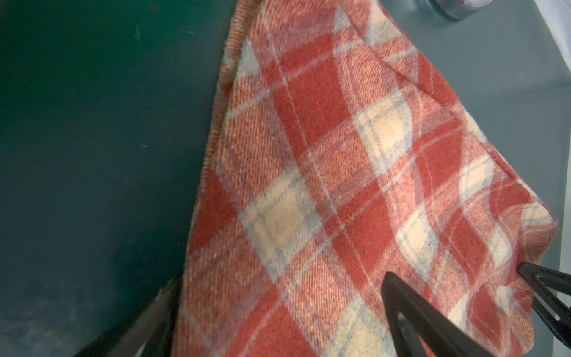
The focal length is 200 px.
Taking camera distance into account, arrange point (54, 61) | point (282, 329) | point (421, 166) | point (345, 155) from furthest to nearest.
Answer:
point (421, 166) → point (345, 155) → point (282, 329) → point (54, 61)

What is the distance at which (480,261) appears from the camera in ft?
0.619

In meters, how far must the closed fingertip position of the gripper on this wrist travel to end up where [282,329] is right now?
0.031

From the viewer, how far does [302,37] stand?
11.4cm

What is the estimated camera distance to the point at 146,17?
0.284 ft

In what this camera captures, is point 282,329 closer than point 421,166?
Yes

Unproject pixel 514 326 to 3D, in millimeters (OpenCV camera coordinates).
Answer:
(242, 150, 209)

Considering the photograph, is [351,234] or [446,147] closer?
[351,234]

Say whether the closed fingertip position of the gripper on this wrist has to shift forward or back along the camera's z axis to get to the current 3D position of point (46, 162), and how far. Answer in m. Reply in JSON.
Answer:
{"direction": "back", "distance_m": 0.021}

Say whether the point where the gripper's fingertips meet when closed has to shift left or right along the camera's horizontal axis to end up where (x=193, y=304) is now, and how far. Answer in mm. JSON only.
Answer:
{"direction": "left", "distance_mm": 40}

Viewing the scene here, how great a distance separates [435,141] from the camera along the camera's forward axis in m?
0.167

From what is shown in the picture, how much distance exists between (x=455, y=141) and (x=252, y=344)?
21.4 centimetres

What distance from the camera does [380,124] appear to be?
0.140 metres

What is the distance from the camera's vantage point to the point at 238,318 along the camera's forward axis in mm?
97

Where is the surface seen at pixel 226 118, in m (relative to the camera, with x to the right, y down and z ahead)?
(-0.028, -0.025, 0.096)

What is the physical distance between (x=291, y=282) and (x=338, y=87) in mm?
114

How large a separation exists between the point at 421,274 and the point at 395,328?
3.56 inches

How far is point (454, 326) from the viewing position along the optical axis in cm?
6.4

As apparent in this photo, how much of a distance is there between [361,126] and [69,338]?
0.174 meters

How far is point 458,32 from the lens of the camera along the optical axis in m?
0.206

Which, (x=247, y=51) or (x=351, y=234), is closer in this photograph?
(x=247, y=51)

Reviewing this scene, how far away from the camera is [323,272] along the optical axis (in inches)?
4.80

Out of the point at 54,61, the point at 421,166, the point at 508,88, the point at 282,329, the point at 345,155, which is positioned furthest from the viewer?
the point at 508,88

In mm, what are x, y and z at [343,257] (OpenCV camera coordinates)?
(39, 50, 128)

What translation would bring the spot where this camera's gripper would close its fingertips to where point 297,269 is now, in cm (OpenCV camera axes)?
(0.8, 0.1, 2.0)

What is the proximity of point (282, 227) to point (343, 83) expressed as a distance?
0.306 feet

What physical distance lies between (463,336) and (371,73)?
0.136 m
